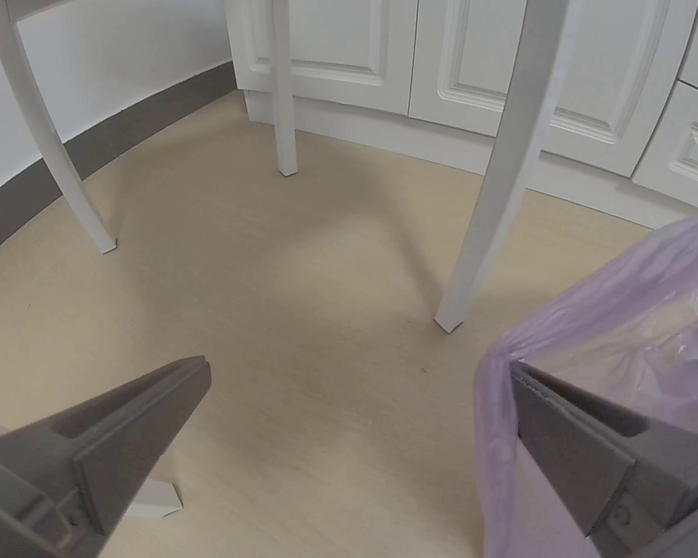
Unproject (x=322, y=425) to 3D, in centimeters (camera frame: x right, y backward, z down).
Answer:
(-2.4, -28.2, 13.7)

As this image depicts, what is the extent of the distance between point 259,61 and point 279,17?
248mm

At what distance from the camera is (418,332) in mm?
341

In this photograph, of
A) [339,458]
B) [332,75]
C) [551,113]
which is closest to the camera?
[551,113]

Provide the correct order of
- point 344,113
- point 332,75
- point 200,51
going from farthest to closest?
point 200,51
point 344,113
point 332,75

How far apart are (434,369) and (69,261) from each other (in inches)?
21.38

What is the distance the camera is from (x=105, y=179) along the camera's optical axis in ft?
1.691

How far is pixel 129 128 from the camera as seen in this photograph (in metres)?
0.564

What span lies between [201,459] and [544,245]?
502mm

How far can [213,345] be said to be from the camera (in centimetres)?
32.7

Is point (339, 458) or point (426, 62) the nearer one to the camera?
point (339, 458)

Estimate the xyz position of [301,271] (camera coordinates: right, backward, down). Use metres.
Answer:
(-0.060, -0.390, -0.008)

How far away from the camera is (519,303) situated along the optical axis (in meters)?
0.360

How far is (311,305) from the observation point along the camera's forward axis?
0.361 m

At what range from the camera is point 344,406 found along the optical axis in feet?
0.963

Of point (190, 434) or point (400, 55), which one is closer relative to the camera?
point (190, 434)

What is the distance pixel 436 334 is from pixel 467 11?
43.8cm

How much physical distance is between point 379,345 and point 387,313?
42 mm

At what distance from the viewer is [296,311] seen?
1.167 feet

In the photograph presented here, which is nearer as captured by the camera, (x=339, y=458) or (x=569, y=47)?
(x=569, y=47)

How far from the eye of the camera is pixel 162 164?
545 millimetres

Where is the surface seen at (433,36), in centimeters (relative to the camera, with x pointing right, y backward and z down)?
(13.1, -36.2, -35.6)

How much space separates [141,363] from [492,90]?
60.0 cm
